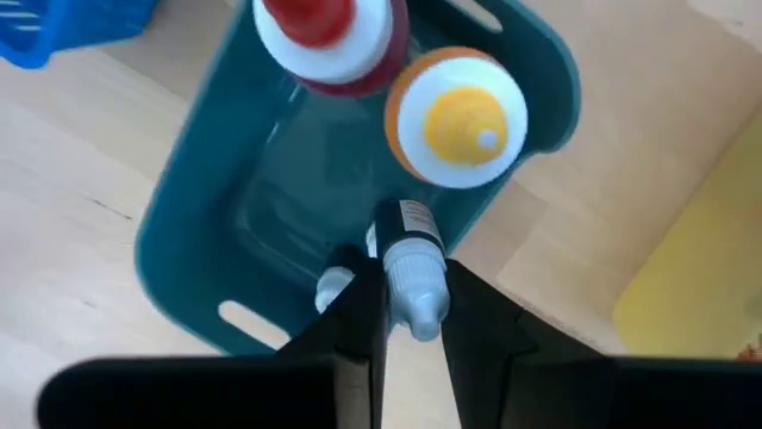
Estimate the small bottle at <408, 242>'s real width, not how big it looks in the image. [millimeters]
Around 15 mm across.
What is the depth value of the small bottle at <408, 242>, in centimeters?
It's 10.0 cm away.
